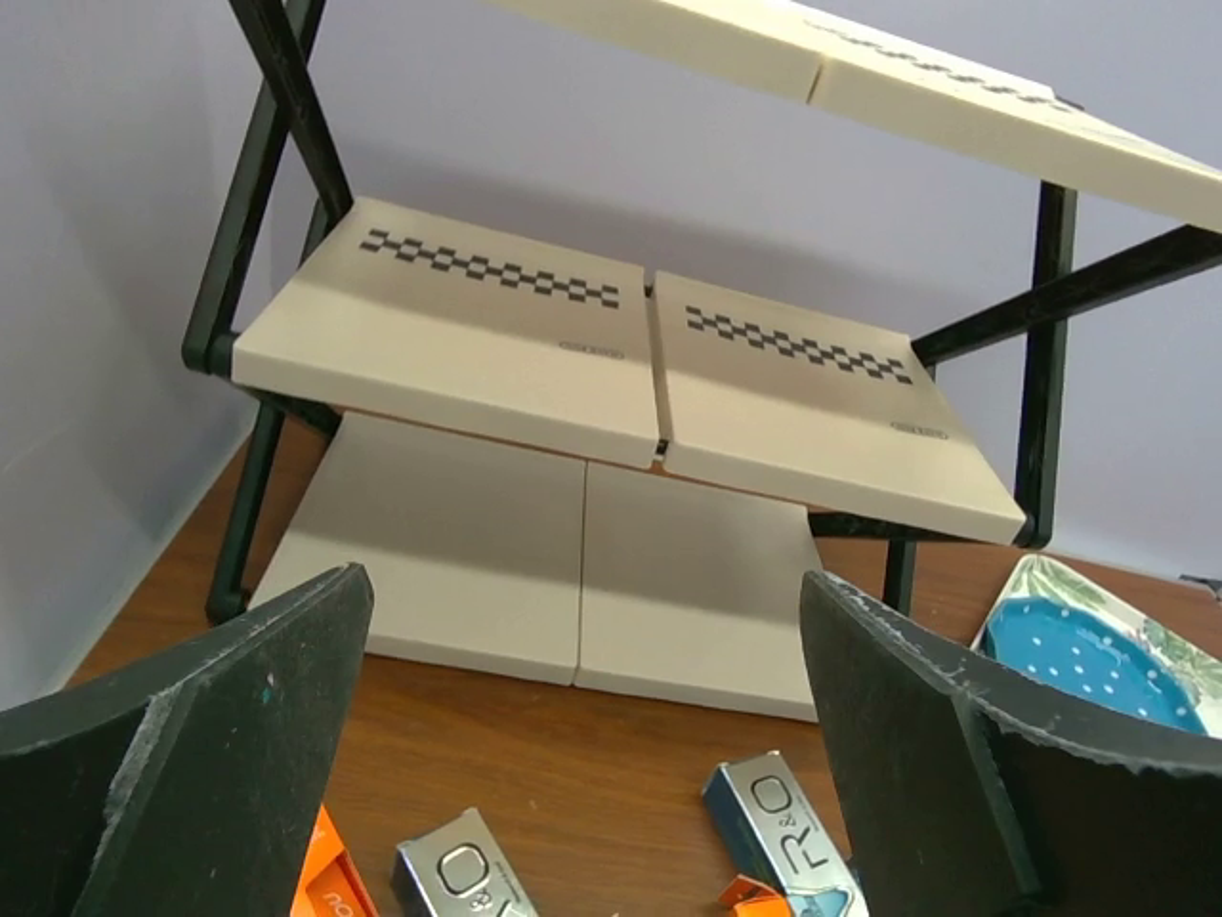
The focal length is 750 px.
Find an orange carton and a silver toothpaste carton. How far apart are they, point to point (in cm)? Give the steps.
Orange carton: at (329, 889), depth ≈ 38.4 cm
Silver toothpaste carton: at (770, 830), depth ≈ 45.8 cm
Offset in the image plane ≈ 24.4 cm
Depth offset = 45.8 - 38.4 = 7.4 cm
Straight-line distance = sqrt(offset in the image plane^2 + depth offset^2) = sqrt(24.4^2 + 7.4^2) = 25.5 cm
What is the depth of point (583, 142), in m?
0.652
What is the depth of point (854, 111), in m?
0.305
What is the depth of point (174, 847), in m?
0.083
